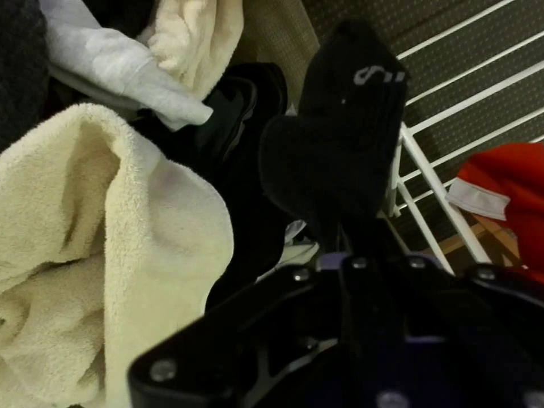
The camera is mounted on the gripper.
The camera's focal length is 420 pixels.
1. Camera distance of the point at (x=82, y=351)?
39.3cm.
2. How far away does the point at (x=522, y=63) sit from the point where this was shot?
120.6cm.
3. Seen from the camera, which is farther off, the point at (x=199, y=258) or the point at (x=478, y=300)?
The point at (x=199, y=258).
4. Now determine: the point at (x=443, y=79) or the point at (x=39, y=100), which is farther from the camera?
The point at (x=443, y=79).
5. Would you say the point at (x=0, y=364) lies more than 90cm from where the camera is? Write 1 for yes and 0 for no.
0
